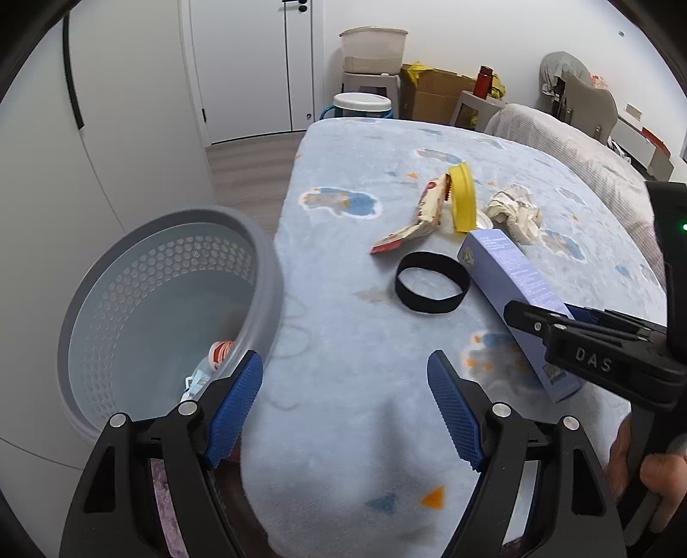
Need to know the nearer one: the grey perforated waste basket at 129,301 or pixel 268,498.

Pixel 268,498, I think.

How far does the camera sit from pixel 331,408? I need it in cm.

Depth: 15.1 centimetres.

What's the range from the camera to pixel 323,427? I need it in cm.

Roughly 14.3 centimetres.

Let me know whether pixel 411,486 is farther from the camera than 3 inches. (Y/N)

Y

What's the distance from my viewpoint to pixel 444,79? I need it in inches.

39.7 inches from the camera.

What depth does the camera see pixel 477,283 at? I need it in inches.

The depth is 7.8 inches.

